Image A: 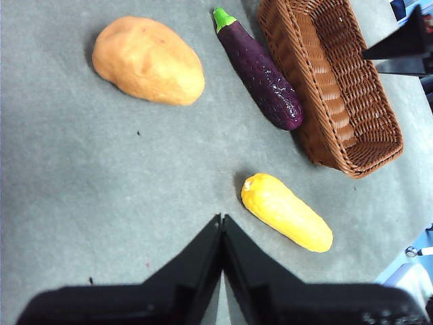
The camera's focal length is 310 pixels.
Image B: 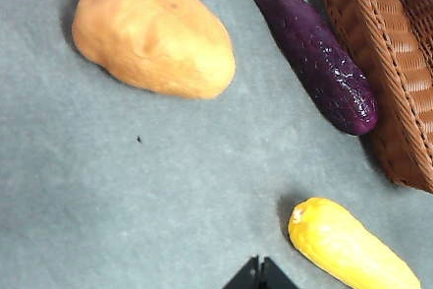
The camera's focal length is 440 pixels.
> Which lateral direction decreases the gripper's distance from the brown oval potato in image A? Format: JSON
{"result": "left"}
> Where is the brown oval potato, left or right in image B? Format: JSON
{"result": "left"}
